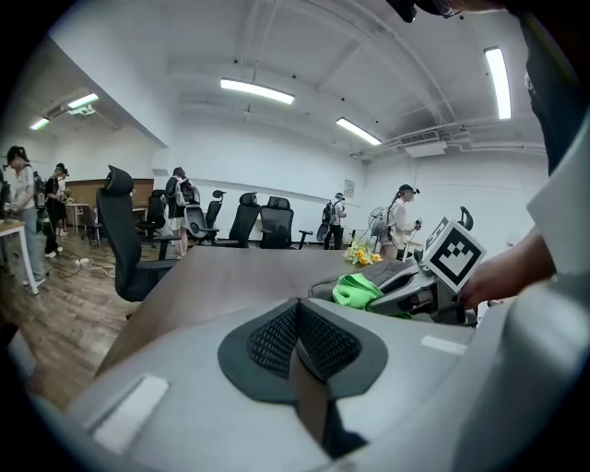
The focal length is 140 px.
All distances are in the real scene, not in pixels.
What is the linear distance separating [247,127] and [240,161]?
86.9cm

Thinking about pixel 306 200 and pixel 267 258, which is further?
pixel 306 200

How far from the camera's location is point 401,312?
0.163m

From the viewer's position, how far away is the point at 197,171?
256.6 centimetres

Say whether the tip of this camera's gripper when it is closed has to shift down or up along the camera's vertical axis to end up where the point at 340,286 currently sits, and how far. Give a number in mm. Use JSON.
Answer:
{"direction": "down", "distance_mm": 42}

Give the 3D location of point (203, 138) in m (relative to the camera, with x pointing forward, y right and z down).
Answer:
(2.417, -2.083, -2.109)

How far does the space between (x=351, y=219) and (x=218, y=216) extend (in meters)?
3.922

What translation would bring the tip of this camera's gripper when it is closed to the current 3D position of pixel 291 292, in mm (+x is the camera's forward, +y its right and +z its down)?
(250, -20, 111)

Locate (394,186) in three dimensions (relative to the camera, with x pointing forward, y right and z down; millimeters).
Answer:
(3333, 2761, -1292)

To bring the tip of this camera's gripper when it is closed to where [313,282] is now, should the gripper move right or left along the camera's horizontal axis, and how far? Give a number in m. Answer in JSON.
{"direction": "right", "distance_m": 0.050}

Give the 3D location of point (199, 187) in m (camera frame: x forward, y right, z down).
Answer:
(2.721, -2.207, -1.028)

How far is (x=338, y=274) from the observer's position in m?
0.517

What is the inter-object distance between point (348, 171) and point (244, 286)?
4547 millimetres

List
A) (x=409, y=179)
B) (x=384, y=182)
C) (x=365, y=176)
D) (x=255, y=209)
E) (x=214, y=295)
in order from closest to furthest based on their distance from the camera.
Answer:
(x=214, y=295) → (x=255, y=209) → (x=409, y=179) → (x=384, y=182) → (x=365, y=176)

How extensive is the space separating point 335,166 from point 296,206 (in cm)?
170.1

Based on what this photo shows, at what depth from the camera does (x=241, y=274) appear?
16.38 inches

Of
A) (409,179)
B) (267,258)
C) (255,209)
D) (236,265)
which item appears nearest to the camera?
(236,265)

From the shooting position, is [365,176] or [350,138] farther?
[365,176]

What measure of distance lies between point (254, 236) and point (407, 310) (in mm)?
3499

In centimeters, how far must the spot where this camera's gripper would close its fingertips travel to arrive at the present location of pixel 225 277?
35.3

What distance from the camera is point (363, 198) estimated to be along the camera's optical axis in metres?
4.314

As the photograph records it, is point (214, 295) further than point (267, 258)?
No

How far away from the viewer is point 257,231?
343.9 centimetres

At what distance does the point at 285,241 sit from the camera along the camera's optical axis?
1.916 metres

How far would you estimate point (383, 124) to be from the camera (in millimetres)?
2414

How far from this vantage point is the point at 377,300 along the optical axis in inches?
7.71

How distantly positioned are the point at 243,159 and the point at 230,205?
3.648 ft
